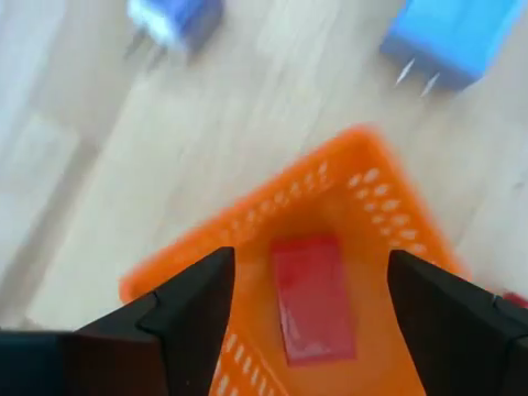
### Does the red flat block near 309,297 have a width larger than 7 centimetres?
nope

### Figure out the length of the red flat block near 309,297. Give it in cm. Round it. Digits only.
6

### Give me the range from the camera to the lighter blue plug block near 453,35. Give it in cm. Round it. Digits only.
15

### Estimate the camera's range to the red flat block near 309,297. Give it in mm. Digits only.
166

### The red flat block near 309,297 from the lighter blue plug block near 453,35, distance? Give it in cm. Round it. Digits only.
13

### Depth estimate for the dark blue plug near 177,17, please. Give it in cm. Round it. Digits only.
15

